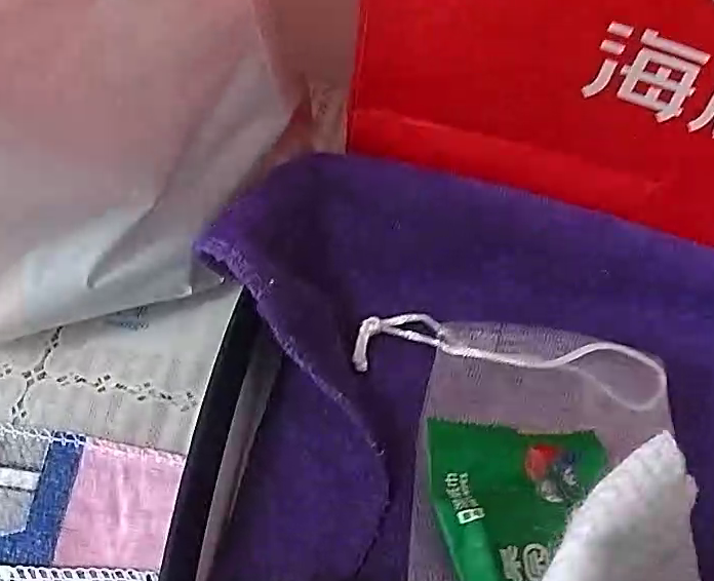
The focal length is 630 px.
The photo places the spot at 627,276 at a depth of 19.5 centimeters.
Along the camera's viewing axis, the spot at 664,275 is 19.3 centimeters out.
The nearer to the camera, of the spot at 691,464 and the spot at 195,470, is the spot at 195,470.
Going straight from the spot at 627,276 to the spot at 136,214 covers 15.2 centimeters.
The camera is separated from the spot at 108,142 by 15.2 centimeters.
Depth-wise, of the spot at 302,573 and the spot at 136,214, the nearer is the spot at 302,573.
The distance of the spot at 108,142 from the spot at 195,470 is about 8.5 centimeters.
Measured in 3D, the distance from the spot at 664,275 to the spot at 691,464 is 6.4 centimeters.
